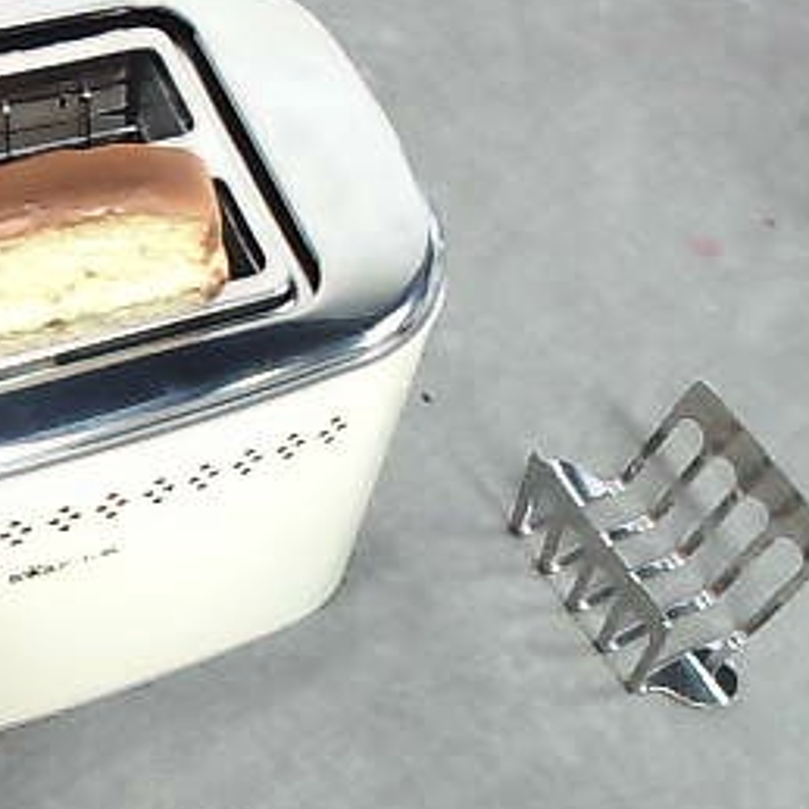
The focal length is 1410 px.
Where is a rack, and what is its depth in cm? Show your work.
Pixel: (679, 541)
Opposite edges: (586, 623), (760, 444)
Apparent size = sqrt((760 - 586)^2 + (623 - 444)^2) = 250 px
Physical size ≈ 8.9 cm
Distance from the camera = focal length * physical size / apparent size = 1410 * 8.9 / 250 = 50.2 cm
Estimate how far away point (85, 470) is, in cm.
35.3
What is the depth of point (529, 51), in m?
0.679
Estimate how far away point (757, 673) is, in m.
0.531
